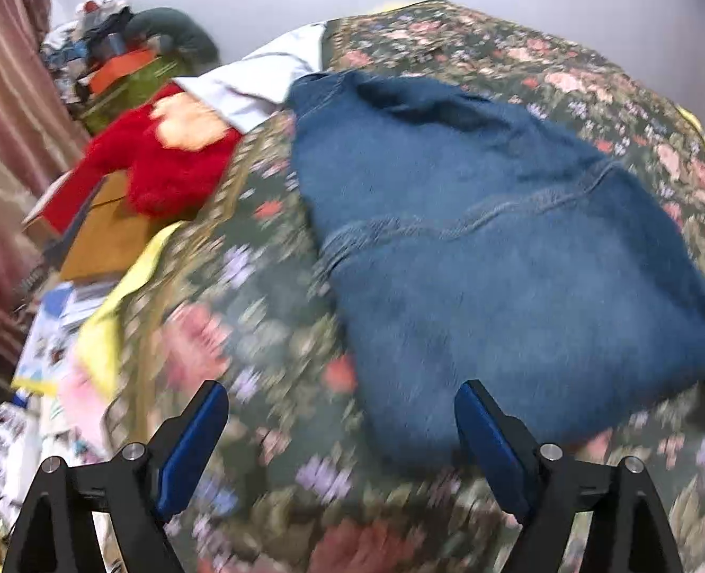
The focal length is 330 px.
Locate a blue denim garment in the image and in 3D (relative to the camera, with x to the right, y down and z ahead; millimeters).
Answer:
[488,253], at (64, -16, 144)

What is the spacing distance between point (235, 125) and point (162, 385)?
366 mm

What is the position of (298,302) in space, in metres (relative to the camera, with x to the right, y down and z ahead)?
(-0.031, 0.009, 0.186)

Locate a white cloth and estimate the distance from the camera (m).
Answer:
(260, 78), 0.443 m

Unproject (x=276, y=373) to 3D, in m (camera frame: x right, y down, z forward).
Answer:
(-0.041, 0.047, 0.168)

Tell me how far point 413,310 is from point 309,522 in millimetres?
131

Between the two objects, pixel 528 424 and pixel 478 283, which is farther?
pixel 478 283

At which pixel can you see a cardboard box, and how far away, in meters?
[103, 238], 0.396 meters

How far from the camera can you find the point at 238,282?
0.608 feet

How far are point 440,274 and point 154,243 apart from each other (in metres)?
0.252

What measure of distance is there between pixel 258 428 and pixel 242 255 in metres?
0.104

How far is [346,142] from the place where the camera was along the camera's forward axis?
7.81 inches

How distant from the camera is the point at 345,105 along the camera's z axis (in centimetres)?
21.9

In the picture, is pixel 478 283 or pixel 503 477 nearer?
pixel 503 477

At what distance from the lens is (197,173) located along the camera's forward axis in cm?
35.3

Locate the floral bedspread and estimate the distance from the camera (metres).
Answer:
(288, 513), 0.146 metres

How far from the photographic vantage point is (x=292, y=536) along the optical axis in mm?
142

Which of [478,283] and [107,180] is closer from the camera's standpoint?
[478,283]

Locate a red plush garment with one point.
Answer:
[166,168]

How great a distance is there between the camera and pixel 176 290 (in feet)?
0.596

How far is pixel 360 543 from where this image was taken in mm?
141

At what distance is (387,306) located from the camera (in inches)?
5.43

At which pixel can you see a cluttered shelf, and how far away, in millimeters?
(128, 63), 806 millimeters
